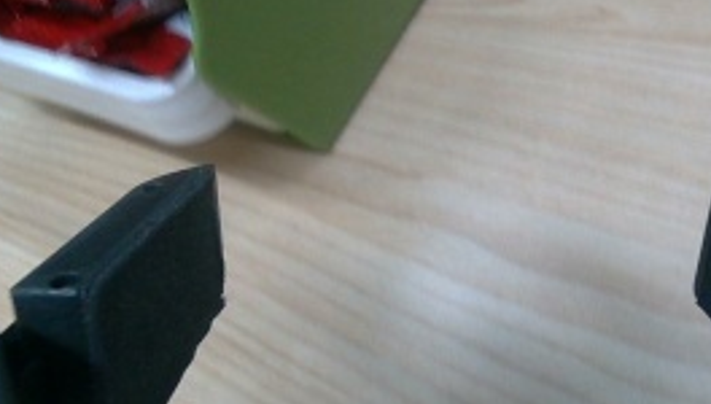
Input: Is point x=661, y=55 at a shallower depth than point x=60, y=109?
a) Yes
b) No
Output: a
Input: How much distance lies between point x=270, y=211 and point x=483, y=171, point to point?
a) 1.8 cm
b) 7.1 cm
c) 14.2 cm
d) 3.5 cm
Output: b
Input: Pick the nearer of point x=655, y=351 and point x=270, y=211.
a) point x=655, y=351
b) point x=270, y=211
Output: a
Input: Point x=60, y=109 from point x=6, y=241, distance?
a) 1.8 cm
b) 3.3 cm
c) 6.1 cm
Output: c
